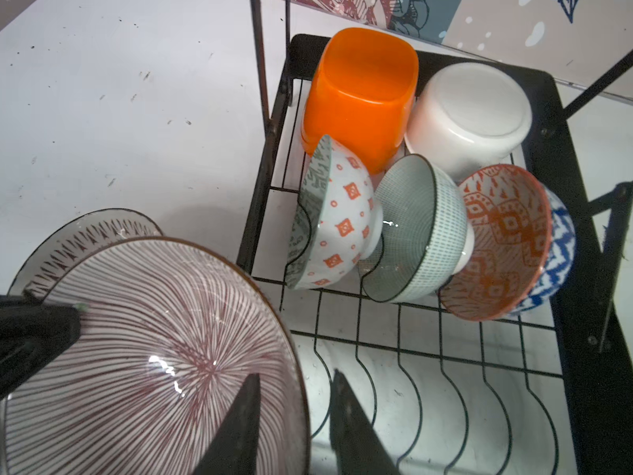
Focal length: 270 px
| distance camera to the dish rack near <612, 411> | 20.6 cm. |
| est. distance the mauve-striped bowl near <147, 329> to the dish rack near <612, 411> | 30.9 cm. |
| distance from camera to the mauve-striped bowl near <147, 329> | 12.7 cm. |
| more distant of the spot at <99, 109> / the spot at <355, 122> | The spot at <99, 109>. |
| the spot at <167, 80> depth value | 33.8 cm. |
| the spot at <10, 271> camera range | 23.9 cm. |
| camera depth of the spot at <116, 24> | 36.4 cm. |
